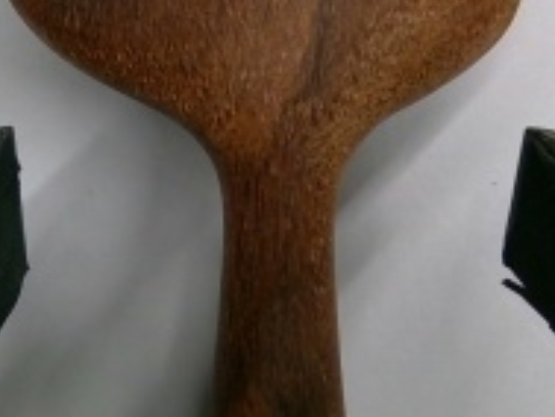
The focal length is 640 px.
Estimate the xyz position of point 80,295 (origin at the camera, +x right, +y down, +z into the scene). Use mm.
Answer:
(-36, 16, 115)

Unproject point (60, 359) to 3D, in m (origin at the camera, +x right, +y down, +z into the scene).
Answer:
(-0.039, 0.027, 0.114)

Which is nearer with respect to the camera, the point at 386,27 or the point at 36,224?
the point at 386,27

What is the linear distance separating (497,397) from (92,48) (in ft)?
0.359

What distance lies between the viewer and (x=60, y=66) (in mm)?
112

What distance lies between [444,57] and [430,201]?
0.044 m

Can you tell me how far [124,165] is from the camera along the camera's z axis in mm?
116

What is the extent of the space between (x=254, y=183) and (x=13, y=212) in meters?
0.035

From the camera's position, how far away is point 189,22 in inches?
3.22

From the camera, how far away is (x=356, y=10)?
3.39 inches

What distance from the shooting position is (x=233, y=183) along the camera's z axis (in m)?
0.092

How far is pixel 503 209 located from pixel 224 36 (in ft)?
0.266

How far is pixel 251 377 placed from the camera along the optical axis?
9.7 centimetres

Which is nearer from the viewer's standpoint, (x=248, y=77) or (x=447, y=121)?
(x=248, y=77)

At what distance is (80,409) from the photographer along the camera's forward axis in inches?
4.56

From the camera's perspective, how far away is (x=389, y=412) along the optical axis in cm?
13.3

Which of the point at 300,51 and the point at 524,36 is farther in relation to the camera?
the point at 524,36

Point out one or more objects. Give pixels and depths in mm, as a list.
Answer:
- brush (265, 1): 83 mm
